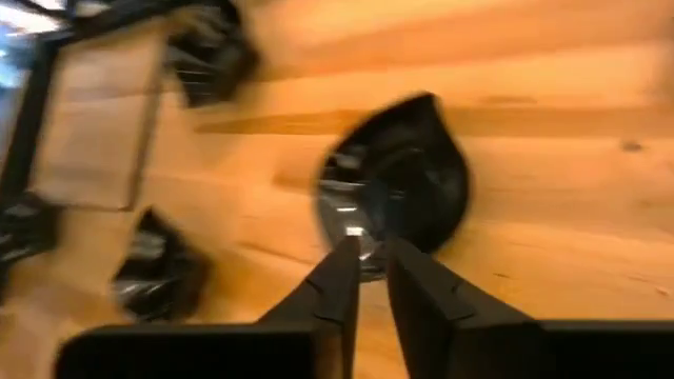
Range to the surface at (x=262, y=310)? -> Approx. 24.1 centimeters.
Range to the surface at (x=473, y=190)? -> Approx. 17.9 centimeters.
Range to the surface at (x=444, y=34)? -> Approx. 20.0 centimeters.
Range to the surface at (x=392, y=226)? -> Approx. 16.4 centimeters.
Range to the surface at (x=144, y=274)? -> Approx. 27.9 centimeters.
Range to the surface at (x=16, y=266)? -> Approx. 49.3 centimeters.
